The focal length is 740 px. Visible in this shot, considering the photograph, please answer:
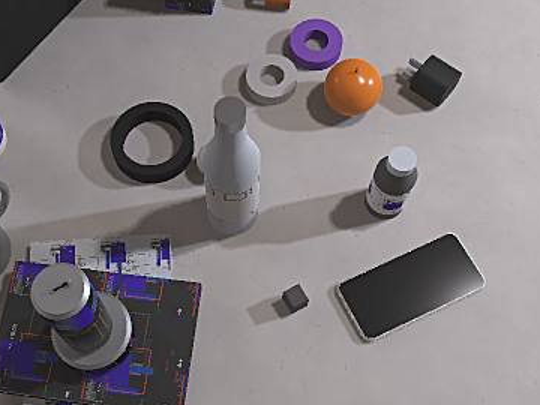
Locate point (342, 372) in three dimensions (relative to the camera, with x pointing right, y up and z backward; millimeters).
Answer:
(79, -187, -815)

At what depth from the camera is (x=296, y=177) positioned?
0.912 metres

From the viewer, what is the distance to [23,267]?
0.819 m

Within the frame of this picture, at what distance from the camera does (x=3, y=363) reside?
2.537 ft

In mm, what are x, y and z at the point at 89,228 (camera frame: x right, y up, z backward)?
(-217, -32, -874)

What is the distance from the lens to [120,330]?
758 mm

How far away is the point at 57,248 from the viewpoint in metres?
0.851

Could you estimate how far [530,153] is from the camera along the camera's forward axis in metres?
0.936

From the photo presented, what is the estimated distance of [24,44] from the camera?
94.3 centimetres

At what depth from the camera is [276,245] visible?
2.867 feet
